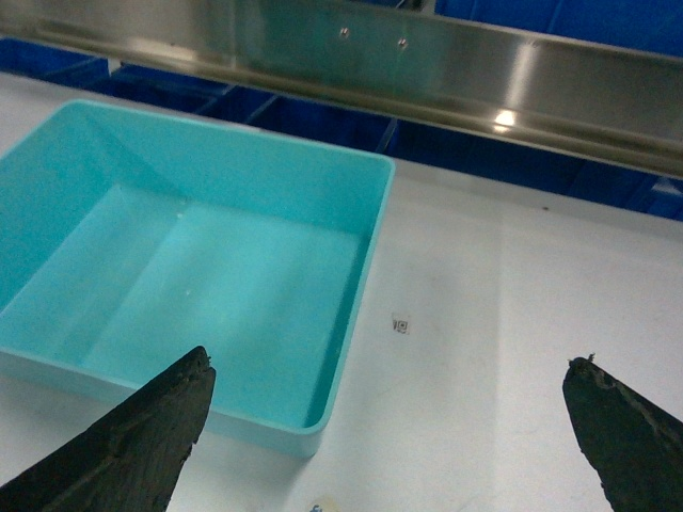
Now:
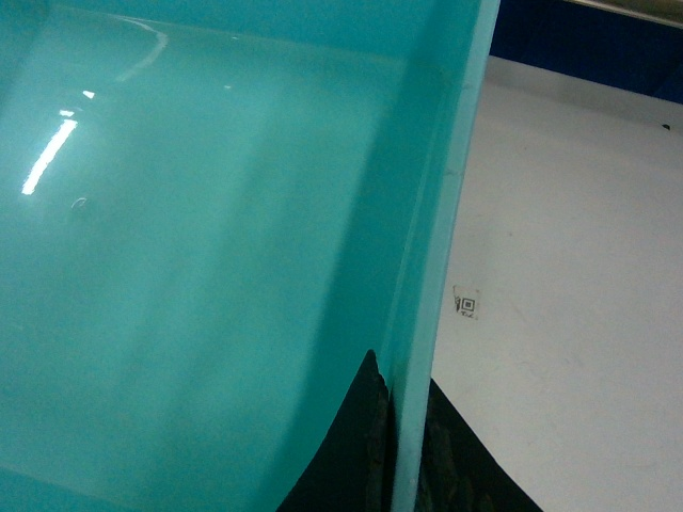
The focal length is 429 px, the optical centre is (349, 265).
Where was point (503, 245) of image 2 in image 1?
[427, 286]
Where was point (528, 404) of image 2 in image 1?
[445, 388]
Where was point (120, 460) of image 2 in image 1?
hidden
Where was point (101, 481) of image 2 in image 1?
hidden
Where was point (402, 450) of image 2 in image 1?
on the gripper
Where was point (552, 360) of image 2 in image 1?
[462, 359]
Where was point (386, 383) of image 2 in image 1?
on the gripper
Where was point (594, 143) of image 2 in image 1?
[493, 220]
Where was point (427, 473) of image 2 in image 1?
on the gripper
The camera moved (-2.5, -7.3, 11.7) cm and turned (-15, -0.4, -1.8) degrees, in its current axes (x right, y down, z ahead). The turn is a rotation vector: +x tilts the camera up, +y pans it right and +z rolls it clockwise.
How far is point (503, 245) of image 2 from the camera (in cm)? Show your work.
Match in image 1: (427, 286)
Lens distortion: small
Corrected for the turn = (427, 286) rotated by (15, 0.4, 1.8) degrees = (433, 175)
Disparity in x = 433 - 503 = -70 px
Pixels from centre = 433 - 349 = 84 px
Depth = (focal length * move right - pixels from centre * move ahead) / disparity = (429 * (-2.5) - 84 * 11.7) / (-70) = (-1072.5 - 982.8) / (-70) = -2055.3 / (-70) = 29.4 cm
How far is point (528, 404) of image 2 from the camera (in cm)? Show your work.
Match in image 1: (445, 388)
Lens distortion: small
Corrected for the turn = (445, 388) rotated by (15, 0.4, 1.8) degrees = (442, 275)
Disparity in y = 275 - 404 = -129 px
Pixels from centre = 275 - 265 = 10 px
Depth = (focal length * move down - pixels from centre * move ahead) / disparity = (429 * (-7.3) - 10 * 11.7) / (-129) = (-3131.7 - 117) / (-129) = -3248.7 / (-129) = 25.2 cm
